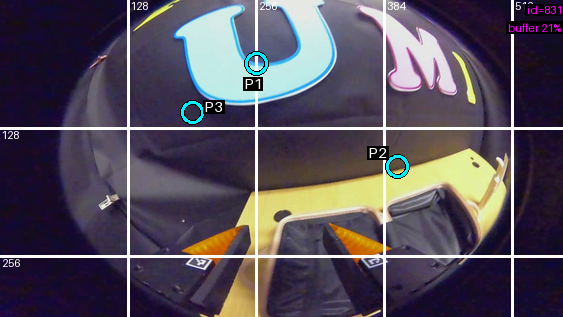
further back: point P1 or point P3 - Point P3.
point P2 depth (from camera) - 40 centimetres.
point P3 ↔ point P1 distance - 18 centimetres.
